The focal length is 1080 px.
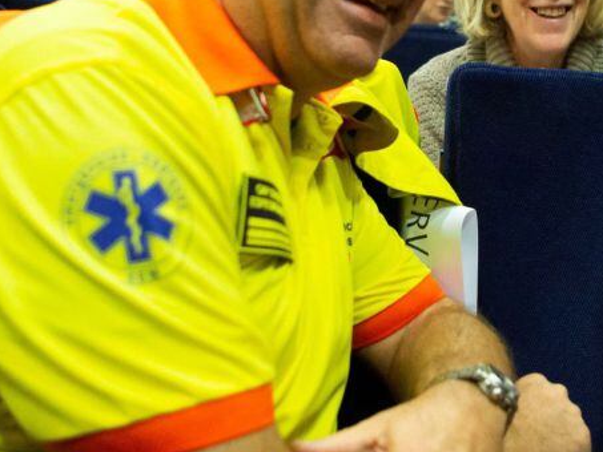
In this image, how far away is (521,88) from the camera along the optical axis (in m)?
1.38

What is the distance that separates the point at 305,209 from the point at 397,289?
23 cm

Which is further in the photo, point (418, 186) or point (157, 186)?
point (418, 186)

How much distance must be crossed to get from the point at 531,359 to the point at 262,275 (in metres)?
0.61

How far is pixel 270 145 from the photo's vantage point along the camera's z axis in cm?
96

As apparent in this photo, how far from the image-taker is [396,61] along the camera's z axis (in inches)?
108

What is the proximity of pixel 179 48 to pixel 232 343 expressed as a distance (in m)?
0.27

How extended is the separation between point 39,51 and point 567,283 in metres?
0.83

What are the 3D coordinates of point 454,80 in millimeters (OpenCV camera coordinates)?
(196, -187, 1373)

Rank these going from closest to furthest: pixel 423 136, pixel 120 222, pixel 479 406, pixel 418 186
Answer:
pixel 120 222, pixel 479 406, pixel 418 186, pixel 423 136

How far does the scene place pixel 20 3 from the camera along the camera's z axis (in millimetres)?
2871

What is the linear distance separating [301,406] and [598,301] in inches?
23.1

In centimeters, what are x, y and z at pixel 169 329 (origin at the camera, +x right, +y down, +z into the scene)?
(-9, 7, 73)

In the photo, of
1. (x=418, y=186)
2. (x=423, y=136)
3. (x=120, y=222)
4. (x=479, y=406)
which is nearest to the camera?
(x=120, y=222)

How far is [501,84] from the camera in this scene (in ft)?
4.50

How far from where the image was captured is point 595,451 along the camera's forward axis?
4.62ft

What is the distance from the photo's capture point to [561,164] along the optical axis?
1.40 meters

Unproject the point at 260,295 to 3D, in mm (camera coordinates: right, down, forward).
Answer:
(-33, 57, 914)

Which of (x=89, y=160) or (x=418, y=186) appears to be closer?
(x=89, y=160)

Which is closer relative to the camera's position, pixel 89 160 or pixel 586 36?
pixel 89 160

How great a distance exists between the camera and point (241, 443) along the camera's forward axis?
2.43 ft

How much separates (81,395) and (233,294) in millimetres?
129

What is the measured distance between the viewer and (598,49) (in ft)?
7.75
